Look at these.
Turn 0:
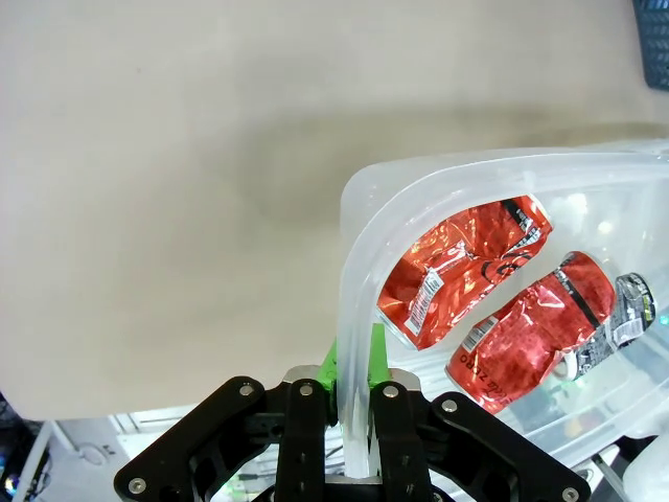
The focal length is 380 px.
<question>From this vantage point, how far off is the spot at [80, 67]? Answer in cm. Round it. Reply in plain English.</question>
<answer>That's 24 centimetres.</answer>
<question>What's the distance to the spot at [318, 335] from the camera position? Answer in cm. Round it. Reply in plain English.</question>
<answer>Around 38 centimetres.</answer>
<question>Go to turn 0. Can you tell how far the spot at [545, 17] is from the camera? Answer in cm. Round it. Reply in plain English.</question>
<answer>I'd say 29 centimetres.</answer>
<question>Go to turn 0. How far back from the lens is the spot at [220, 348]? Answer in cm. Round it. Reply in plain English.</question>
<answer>Maybe 36 centimetres.</answer>
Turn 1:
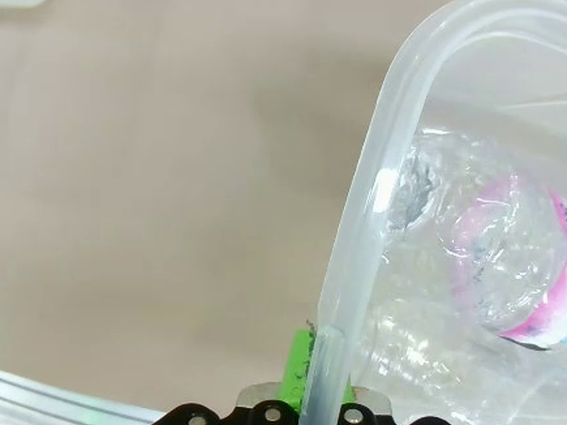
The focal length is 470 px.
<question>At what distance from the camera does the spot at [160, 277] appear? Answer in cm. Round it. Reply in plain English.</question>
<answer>The depth is 33 centimetres.</answer>
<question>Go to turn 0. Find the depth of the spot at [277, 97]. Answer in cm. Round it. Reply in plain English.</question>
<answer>About 29 centimetres.</answer>
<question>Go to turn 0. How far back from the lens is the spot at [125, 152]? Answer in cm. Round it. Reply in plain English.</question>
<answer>28 centimetres.</answer>
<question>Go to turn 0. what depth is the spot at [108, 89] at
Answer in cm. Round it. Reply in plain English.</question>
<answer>I'd say 25 centimetres.</answer>
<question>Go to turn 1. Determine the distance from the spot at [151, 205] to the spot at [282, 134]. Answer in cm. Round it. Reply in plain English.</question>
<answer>Close to 10 centimetres.</answer>
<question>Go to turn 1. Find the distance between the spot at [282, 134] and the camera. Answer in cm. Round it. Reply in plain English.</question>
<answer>32 centimetres from the camera.</answer>
